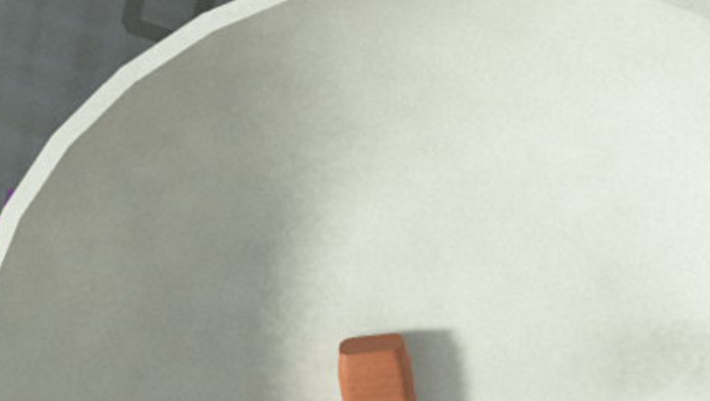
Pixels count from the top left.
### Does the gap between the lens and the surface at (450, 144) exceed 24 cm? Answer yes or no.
no

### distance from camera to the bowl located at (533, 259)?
It's about 18.2 cm away.

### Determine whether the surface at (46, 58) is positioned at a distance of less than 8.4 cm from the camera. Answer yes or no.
no

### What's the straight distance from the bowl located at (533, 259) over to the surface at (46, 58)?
~11.1 cm

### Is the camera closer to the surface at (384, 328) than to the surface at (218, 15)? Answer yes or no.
no

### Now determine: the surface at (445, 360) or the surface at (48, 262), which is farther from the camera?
The surface at (445, 360) is the farther one.

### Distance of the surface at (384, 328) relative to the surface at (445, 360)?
About 1.6 cm, straight-line.

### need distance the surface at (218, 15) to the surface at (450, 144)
I get 5.9 cm.

